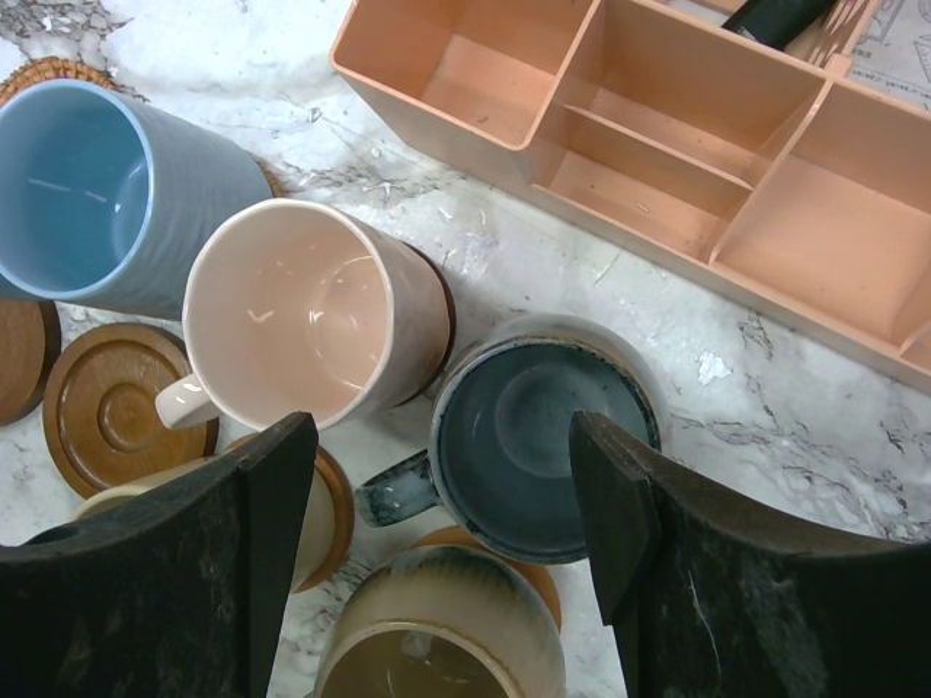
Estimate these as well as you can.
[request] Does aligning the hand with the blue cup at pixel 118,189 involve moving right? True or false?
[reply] False.
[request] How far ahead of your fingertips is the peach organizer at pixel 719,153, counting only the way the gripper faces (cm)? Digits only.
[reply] 15
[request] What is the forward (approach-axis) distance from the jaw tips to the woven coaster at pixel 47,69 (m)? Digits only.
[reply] 0.26
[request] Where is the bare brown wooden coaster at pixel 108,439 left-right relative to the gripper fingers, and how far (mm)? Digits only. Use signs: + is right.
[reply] -201
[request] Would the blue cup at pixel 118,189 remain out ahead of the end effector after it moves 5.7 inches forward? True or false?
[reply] True.
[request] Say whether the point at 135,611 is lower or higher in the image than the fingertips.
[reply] Lower.
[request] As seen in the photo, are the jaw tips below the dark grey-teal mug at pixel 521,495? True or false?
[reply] False.
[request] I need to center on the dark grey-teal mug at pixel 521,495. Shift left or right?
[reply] right
